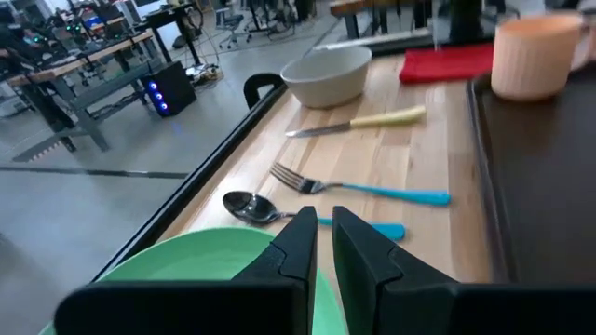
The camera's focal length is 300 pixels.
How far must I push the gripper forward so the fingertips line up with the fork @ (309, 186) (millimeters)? Roughly 236 mm
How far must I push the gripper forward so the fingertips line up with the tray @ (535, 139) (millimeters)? Roughly 226 mm
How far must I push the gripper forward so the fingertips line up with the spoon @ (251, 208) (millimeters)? Roughly 201 mm
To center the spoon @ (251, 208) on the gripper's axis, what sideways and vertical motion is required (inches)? 2.5 in to the left and 3.8 in down
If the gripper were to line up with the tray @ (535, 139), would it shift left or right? Right
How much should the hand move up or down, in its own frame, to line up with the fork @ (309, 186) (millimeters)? 86 mm down
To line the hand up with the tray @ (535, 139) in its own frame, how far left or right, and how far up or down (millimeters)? 248 mm to the right and 24 mm down
